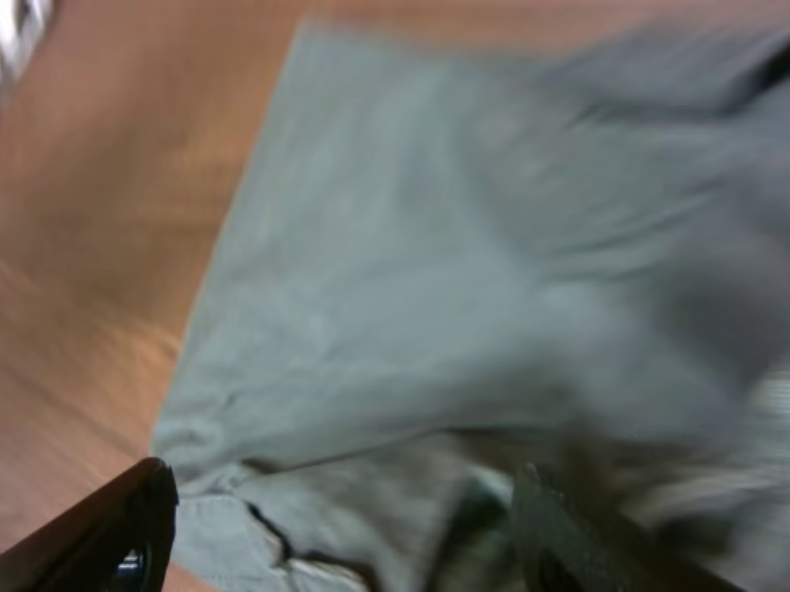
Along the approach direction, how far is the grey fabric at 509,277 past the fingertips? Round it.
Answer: 14 cm.
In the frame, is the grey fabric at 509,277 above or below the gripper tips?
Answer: Above.
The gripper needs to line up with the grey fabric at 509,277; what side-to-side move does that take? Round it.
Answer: Right by 7 cm.
